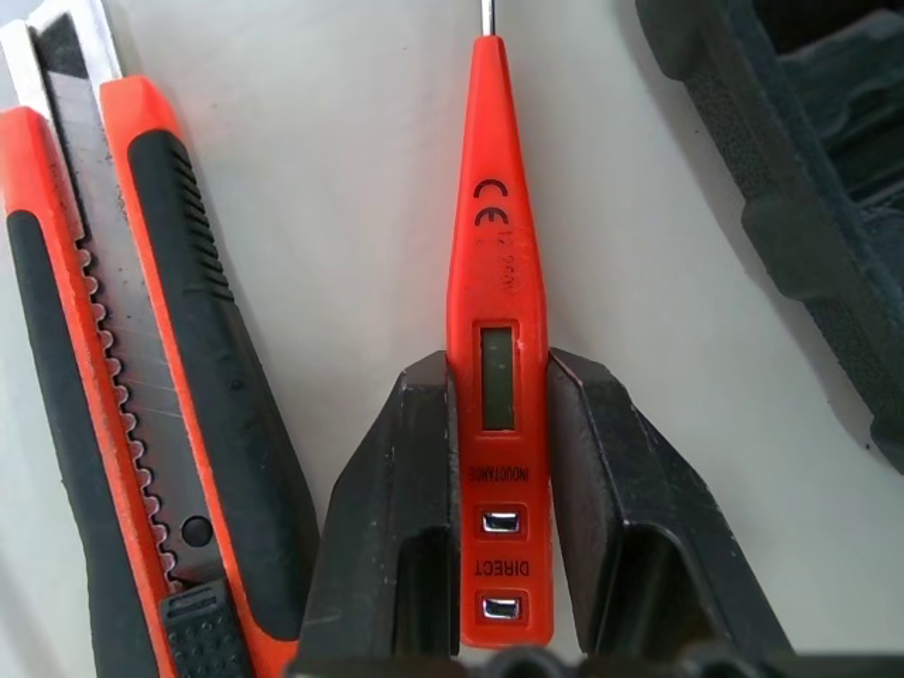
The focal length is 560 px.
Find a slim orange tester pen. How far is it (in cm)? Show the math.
Position in the image: (493, 341)
Edge pixels: (447, 324), (545, 322)
Apparent size = √((545 − 447)² + (324 − 322)²) = 98 px
Physical size ≈ 1.6 cm
Depth = focal length × physical size / apparent size = 560 × 1.6 / 98 = 9.1 cm
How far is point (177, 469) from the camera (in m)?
0.093
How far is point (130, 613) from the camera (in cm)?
8.9
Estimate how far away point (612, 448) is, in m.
0.068
